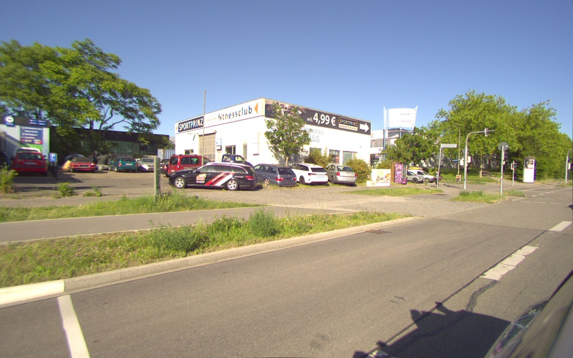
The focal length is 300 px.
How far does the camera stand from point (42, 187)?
13.1m

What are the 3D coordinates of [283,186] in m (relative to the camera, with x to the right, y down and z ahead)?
(0.04, 0.67, 18.00)

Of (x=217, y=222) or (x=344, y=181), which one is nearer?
(x=217, y=222)

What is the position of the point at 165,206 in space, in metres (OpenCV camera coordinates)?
(-3.71, 0.95, 9.40)

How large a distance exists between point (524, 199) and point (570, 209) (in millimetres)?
5272

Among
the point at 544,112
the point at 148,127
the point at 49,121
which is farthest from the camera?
the point at 544,112

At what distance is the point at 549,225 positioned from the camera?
28.6ft

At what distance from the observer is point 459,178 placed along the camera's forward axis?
4731cm

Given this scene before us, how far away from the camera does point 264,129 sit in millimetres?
23226

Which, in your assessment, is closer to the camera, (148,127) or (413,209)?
(413,209)

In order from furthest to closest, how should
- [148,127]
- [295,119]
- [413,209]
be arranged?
1. [148,127]
2. [295,119]
3. [413,209]

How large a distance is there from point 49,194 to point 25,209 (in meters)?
2.84

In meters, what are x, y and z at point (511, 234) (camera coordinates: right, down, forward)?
(5.65, 1.41, 7.32)

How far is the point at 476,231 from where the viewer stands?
7757 millimetres

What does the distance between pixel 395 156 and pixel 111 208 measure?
96.4 ft

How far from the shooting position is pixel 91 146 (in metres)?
37.1

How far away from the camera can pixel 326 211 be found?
9.95 m

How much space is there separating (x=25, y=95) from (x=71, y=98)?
4374mm

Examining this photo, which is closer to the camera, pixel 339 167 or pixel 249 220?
pixel 249 220

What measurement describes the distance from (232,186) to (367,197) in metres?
7.05

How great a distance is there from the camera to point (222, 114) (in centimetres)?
2763

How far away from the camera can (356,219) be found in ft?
30.9

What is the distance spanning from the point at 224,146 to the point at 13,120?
1721cm
